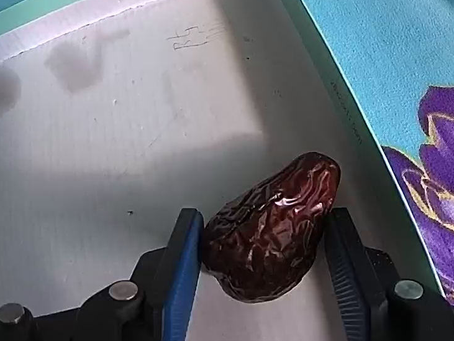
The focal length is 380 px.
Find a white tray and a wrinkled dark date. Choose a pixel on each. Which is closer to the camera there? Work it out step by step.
White tray: pixel (43, 149), depth ~ 16.1 cm
Wrinkled dark date: pixel (260, 242), depth ~ 10.5 cm
Comparison: 10.5 < 16.1
Closer to the camera: wrinkled dark date
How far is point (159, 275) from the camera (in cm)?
8.2
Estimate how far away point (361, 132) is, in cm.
12.6
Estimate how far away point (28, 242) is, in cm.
13.9
